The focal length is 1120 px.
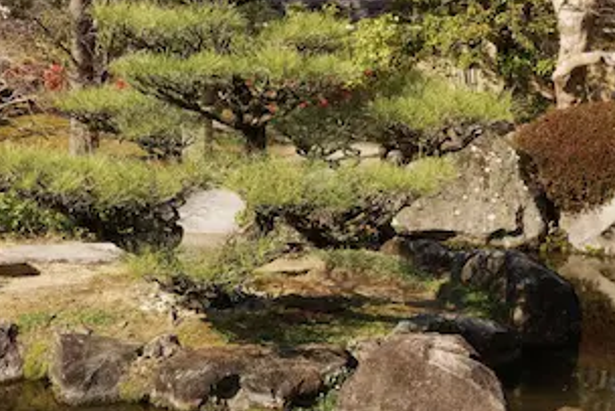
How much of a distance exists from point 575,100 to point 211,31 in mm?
10321

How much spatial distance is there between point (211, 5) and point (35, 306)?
3.54m

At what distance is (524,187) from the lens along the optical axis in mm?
16404

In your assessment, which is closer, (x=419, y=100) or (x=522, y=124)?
(x=419, y=100)

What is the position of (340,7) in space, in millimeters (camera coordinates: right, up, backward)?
(677, 4006, -22629)

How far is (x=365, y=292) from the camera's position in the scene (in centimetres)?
1220

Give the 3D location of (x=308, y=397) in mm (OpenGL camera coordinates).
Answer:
(2, -1575, -9357)

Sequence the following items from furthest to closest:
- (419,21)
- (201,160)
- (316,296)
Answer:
(419,21) > (316,296) > (201,160)

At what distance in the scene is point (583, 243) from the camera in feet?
53.2

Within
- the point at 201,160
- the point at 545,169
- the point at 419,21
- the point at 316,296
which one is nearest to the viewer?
the point at 201,160

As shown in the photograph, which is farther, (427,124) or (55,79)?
(55,79)

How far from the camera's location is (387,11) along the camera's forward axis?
76.4ft

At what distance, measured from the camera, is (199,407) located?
30.4 ft

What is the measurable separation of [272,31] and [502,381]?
3.83m

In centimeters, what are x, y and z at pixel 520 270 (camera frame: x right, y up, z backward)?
(215, -65, -1169)

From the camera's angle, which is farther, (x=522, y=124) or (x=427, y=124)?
(x=522, y=124)

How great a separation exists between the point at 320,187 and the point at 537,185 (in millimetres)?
8281

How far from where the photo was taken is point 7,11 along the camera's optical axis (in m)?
17.5

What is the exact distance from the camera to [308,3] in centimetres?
2257

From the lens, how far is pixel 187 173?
935cm

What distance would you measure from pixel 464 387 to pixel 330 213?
1734mm

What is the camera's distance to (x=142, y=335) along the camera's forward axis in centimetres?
1034

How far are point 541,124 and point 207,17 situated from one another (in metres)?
9.01
